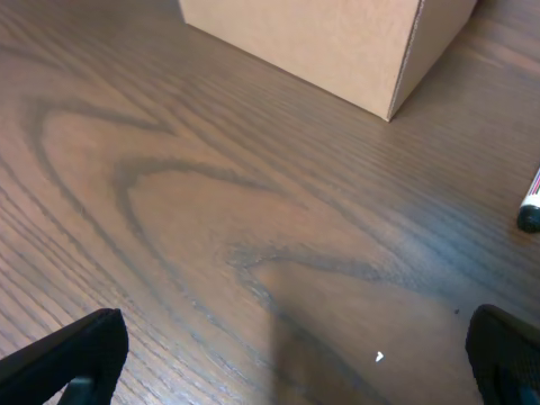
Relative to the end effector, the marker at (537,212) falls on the right.
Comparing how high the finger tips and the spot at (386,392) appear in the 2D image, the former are higher.
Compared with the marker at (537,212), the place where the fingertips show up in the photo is lower.
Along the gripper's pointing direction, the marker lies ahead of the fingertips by 101 millimetres.
